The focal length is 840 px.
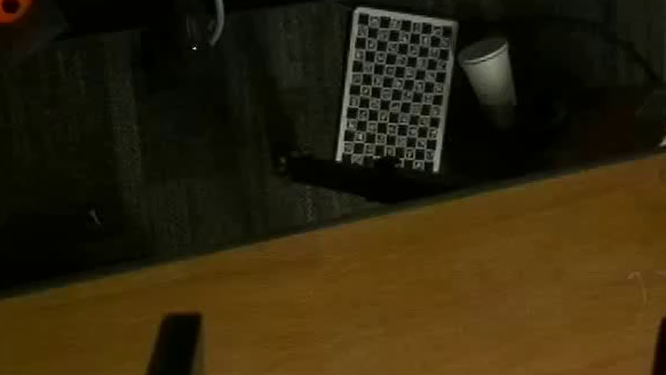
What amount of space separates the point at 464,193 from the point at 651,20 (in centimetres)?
126.7

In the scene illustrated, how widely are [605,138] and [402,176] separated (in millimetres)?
409

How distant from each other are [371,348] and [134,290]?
0.164 meters

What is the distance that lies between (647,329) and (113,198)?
0.919m

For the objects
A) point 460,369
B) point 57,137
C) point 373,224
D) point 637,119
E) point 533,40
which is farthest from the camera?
point 533,40

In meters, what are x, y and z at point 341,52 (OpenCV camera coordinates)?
(0.013, -0.230, 1.449)

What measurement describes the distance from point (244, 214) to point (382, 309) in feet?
2.912

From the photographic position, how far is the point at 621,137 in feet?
4.661

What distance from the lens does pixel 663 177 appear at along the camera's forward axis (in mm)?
628

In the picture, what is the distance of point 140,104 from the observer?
133.5 cm

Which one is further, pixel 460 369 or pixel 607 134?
pixel 607 134

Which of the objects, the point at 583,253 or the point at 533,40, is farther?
the point at 533,40

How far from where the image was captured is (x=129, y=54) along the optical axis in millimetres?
1318

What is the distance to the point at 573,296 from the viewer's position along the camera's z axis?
61.3 centimetres

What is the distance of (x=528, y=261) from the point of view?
596 mm

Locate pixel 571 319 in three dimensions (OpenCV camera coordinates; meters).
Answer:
(0.171, 0.096, 0.614)

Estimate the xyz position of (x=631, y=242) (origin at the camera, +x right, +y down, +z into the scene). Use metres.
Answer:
(0.215, 0.041, 0.625)

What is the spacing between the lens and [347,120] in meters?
1.470

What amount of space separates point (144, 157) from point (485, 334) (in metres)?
0.877

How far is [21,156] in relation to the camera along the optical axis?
1279mm

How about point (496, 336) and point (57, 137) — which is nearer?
point (496, 336)

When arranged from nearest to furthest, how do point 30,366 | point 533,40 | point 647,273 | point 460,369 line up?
point 30,366
point 460,369
point 647,273
point 533,40

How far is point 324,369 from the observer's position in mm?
549
